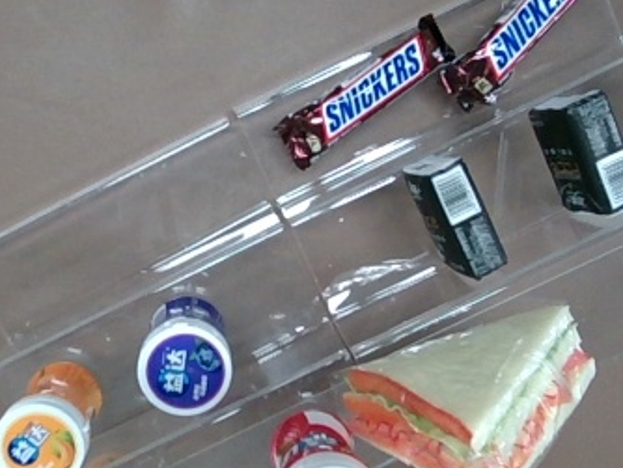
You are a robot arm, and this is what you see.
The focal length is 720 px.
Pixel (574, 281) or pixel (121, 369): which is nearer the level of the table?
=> pixel (121, 369)
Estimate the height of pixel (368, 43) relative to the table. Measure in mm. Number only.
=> 0
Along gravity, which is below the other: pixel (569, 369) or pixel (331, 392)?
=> pixel (331, 392)
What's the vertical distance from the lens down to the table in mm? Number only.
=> 571
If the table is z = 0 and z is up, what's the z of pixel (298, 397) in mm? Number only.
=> 150
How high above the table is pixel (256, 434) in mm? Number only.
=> 147
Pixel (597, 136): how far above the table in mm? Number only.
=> 137
